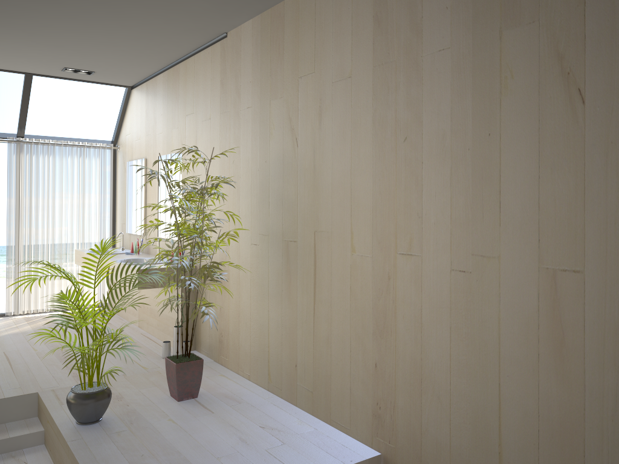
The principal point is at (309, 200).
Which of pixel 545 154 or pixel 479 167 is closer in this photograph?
pixel 545 154

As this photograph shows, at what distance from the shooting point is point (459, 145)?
8.13ft

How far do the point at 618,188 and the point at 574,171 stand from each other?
17 centimetres

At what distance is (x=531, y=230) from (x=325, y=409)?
1796 millimetres

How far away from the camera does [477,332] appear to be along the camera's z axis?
238 cm

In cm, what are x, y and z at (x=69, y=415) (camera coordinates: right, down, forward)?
(-151, 136, 336)

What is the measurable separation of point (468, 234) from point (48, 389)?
125 inches

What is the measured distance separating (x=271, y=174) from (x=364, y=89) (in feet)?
3.59

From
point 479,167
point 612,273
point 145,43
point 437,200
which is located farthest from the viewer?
point 145,43

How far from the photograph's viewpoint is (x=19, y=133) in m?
6.32

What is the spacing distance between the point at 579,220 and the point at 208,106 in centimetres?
343

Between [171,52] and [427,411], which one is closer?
[427,411]

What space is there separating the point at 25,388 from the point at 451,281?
3.17 meters

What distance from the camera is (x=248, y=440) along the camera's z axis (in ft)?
9.94

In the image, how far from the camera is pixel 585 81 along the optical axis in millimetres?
2003

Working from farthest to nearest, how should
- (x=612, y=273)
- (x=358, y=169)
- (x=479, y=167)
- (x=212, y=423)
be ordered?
1. (x=212, y=423)
2. (x=358, y=169)
3. (x=479, y=167)
4. (x=612, y=273)

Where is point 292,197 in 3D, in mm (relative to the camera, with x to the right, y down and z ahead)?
(-112, -14, 3602)

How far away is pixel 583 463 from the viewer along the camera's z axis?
6.55 ft

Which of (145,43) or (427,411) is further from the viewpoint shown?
(145,43)

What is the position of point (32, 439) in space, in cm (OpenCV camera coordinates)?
(-181, 157, 351)

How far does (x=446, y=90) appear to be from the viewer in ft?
8.34

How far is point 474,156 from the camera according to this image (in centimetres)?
241

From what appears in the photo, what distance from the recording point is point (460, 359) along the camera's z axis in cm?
246
